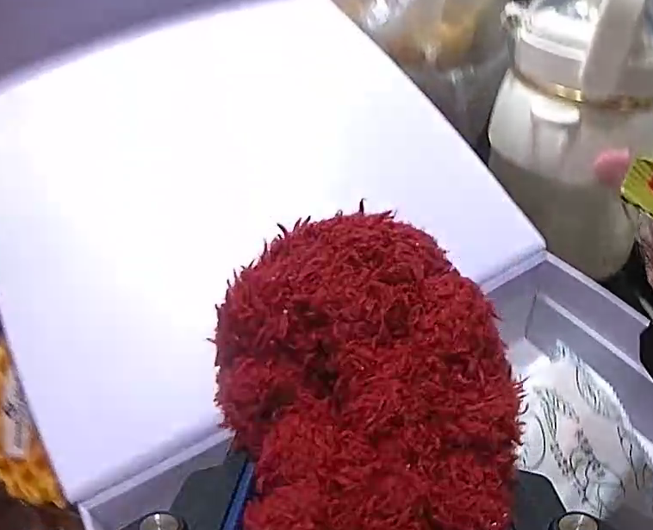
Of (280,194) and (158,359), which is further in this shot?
(280,194)

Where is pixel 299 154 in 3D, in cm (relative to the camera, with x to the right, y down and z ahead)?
(-1.2, -4.9, 23.2)

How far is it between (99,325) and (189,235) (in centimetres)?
5.0

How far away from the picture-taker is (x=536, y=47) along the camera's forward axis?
0.731ft

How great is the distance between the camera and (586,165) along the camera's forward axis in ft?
0.74

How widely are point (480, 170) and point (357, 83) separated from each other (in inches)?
3.03

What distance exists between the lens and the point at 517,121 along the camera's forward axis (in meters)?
0.24

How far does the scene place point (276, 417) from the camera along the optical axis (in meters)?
0.09

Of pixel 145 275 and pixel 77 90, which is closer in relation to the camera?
pixel 145 275

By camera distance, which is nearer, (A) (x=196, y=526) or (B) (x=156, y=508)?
(A) (x=196, y=526)

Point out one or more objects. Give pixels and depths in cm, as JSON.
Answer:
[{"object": "white patterned pouch", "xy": [589, 447], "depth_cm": 16.3}, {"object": "box lid", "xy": [193, 189], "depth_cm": 21.5}, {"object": "fluffy dark red yarn skein", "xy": [365, 464], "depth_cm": 7.7}]

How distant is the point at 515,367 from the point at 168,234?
0.17 metres

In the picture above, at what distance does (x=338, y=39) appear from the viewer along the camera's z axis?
277 millimetres

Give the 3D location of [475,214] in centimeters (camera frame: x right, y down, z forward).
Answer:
(6.7, -2.3, 23.1)

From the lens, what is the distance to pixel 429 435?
0.255 feet

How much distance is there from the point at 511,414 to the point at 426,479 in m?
0.02

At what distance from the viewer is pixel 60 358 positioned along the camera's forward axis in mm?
173

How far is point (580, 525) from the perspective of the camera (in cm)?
7.1
